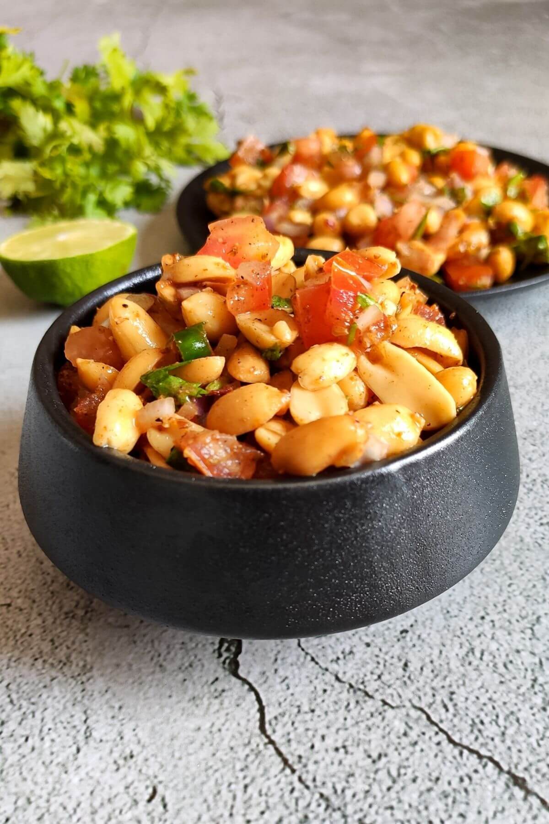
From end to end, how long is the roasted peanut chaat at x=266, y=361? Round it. Roughly 4 in.
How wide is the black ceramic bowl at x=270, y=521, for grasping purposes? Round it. Roughly 4 in.
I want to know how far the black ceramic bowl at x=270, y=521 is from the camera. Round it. Roughly 11 in.
